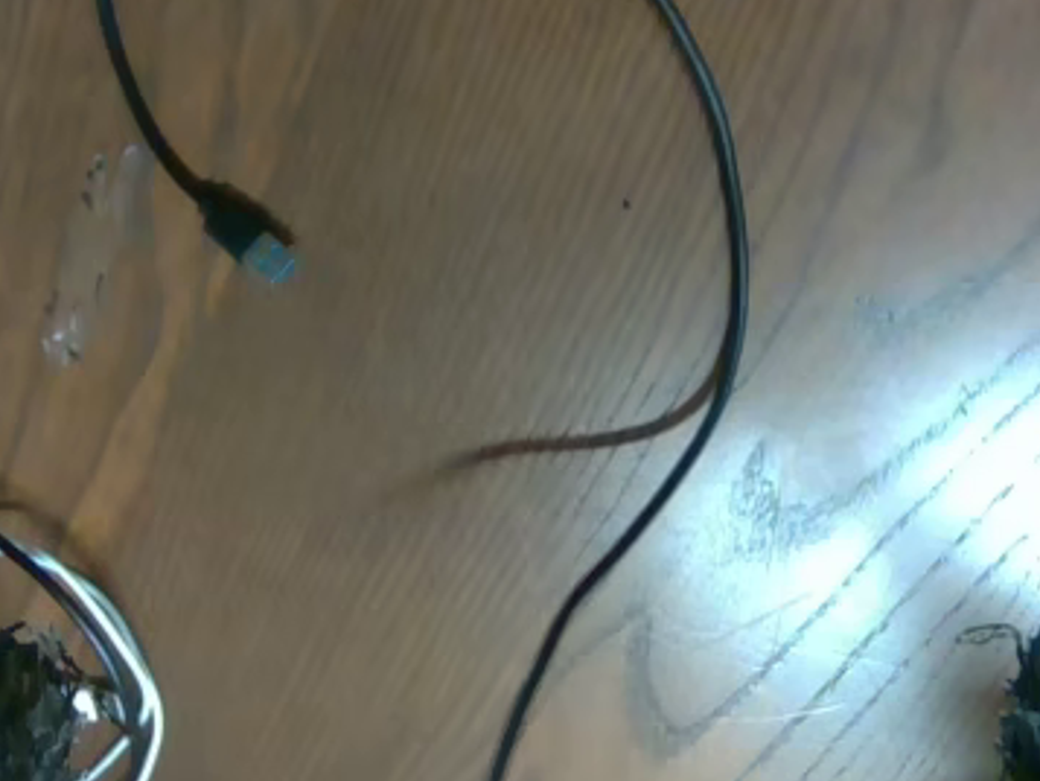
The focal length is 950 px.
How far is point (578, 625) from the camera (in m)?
0.338
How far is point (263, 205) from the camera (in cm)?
30.1
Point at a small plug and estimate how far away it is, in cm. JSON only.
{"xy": [246, 228], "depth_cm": 30.3}
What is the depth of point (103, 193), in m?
0.306
